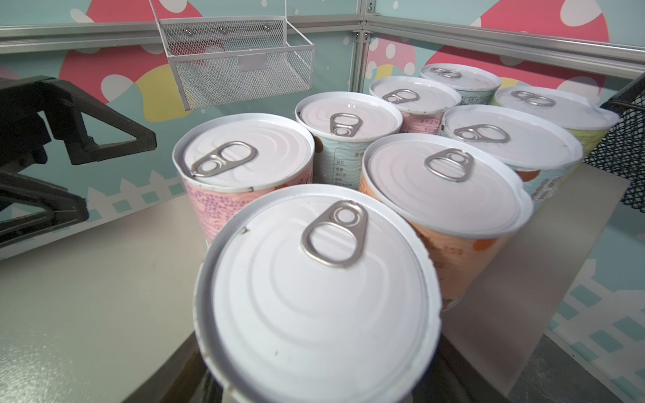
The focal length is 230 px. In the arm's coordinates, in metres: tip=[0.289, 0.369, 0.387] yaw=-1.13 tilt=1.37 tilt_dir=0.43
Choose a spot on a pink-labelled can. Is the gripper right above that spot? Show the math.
Pink-labelled can: pixel (243, 155)
Spot straight below the gripper: (314, 321)
Offset right in the image ≈ -0.039 m
Offset up in the image ≈ 0.063 m
Image right, in the arm's axes = (cos(yaw), sin(yaw)) = (cos(-1.13), sin(-1.13)) = (0.427, -0.904)
Image up, in the arm's axes = (-sin(yaw), cos(yaw)) = (0.904, 0.427)
Move = offset right × image right + offset up × image up = -0.039 × (0.427, -0.904) + 0.063 × (0.904, 0.427) = (0.040, 0.062) m
New position = tip + move = (0.289, 0.369) + (0.040, 0.062) = (0.329, 0.431) m
Distance to move = √(0.040² + 0.062²) = 0.074 m
Lined up (within 0.02 m)? 0.074 ≥ 0.02, so no
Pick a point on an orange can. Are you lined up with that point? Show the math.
Orange can: pixel (455, 192)
Spot straight below the gripper: (314, 321)
Offset right in the image ≈ 0.063 m
Offset up in the image ≈ 0.037 m
Image right, in the arm's axes = (cos(yaw), sin(yaw)) = (cos(-1.13), sin(-1.13)) = (0.427, -0.904)
Image up, in the arm's axes = (-sin(yaw), cos(yaw)) = (0.904, 0.427)
Move = offset right × image right + offset up × image up = 0.063 × (0.427, -0.904) + 0.037 × (0.904, 0.427) = (0.060, -0.041) m
New position = tip + move = (0.289, 0.369) + (0.060, -0.041) = (0.349, 0.328) m
Distance to move = √(0.060² + (-0.041)²) = 0.073 m
Lined up (within 0.02 m)? 0.073 ≥ 0.02, so no
